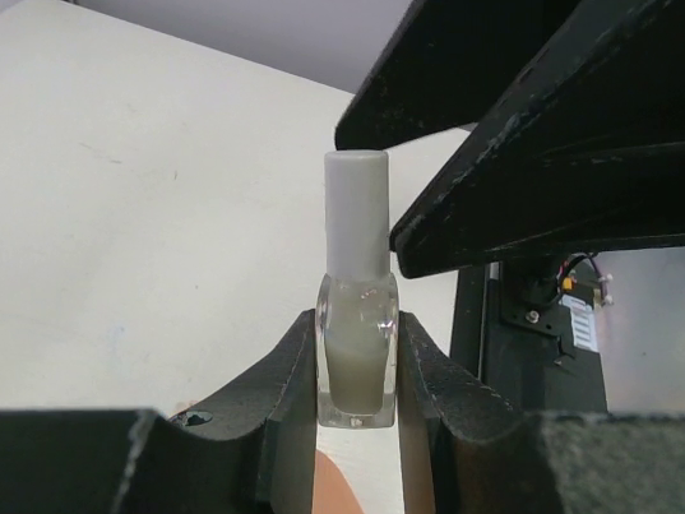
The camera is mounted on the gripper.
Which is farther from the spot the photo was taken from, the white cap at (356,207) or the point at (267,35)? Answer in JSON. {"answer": "point at (267,35)"}
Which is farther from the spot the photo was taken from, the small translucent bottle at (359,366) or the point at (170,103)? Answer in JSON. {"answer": "point at (170,103)"}
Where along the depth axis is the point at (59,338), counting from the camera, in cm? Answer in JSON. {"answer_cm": 43.4}
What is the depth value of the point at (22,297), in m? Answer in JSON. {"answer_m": 0.451}
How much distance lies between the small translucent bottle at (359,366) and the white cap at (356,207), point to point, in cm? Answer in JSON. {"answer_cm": 3.9}
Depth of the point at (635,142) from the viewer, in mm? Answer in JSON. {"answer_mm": 99}
